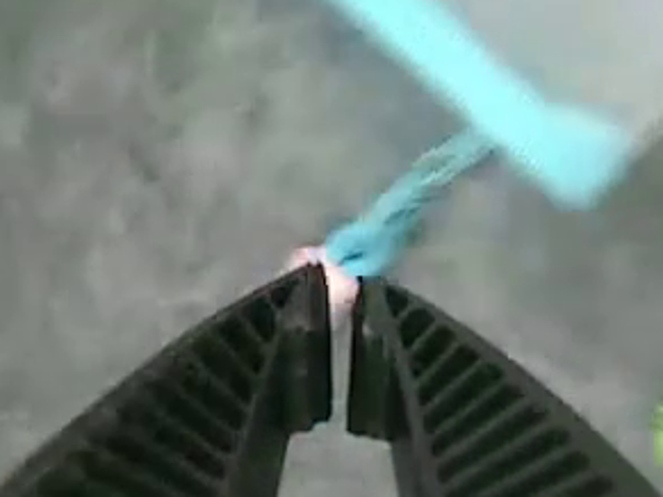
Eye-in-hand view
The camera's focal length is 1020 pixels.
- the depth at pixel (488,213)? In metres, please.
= 0.215
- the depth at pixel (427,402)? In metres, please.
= 0.115
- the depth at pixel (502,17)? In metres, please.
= 0.206
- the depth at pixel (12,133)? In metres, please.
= 0.211
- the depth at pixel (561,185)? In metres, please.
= 0.213
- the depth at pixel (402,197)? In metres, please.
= 0.214
